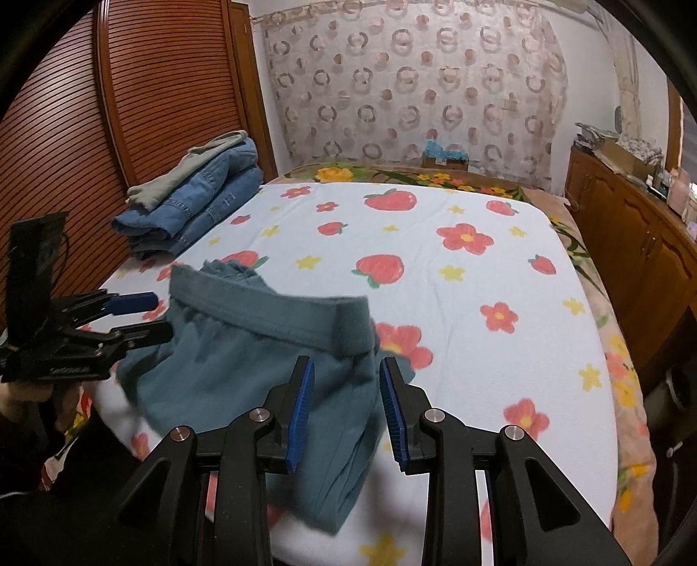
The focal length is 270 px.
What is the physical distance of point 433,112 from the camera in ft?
5.100

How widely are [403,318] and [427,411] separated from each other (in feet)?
0.462

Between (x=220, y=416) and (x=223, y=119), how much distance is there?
4.410 feet

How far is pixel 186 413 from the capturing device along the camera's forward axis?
144 millimetres

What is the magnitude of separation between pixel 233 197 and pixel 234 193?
1.1cm

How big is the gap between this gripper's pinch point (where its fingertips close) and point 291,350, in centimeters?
5.1

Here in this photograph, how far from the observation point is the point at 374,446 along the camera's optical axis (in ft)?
0.441

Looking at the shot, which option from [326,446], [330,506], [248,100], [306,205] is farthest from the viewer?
[248,100]

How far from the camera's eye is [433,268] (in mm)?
257

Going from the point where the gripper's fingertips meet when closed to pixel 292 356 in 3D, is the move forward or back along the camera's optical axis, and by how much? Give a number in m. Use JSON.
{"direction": "forward", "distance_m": 0.035}

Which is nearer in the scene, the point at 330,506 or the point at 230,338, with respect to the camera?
the point at 330,506

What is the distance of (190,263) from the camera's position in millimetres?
326

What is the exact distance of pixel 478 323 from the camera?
20.0 cm

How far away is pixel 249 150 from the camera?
0.427m

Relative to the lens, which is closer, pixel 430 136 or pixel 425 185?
pixel 425 185

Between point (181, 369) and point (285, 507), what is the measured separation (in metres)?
0.119

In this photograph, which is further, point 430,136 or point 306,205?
point 430,136

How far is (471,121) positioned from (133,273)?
6.809 feet

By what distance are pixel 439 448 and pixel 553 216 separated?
48.98 inches

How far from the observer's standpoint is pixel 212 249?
0.344 m

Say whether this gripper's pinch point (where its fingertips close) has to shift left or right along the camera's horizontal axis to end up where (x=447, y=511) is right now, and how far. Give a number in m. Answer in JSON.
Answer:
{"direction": "right", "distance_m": 0.021}

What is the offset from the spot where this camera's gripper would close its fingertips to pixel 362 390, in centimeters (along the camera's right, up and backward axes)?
(0.8, -1.7, -1.9)

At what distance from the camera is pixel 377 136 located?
182.7 centimetres

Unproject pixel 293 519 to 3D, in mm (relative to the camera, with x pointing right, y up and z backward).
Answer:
(-29, -123, -111)

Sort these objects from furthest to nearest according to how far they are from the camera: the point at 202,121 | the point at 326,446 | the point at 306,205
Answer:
the point at 202,121
the point at 306,205
the point at 326,446

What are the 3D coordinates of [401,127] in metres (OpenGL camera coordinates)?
(0.414, 1.264, -1.717)

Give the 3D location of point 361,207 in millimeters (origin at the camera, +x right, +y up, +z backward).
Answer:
(22, 130, -378)
